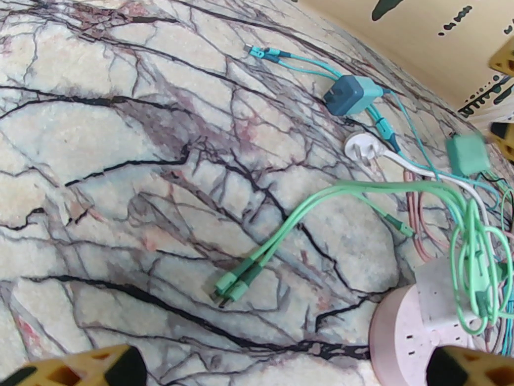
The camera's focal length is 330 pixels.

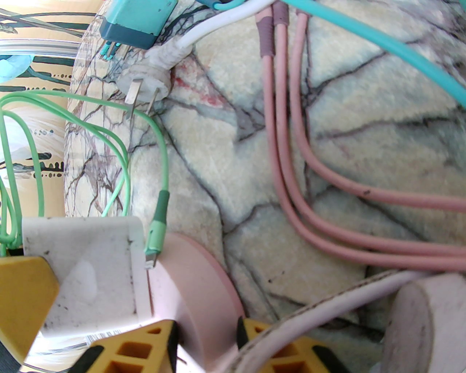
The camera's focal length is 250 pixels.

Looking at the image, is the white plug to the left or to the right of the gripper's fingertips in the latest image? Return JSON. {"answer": "left"}
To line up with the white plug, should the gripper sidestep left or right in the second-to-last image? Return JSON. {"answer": "right"}
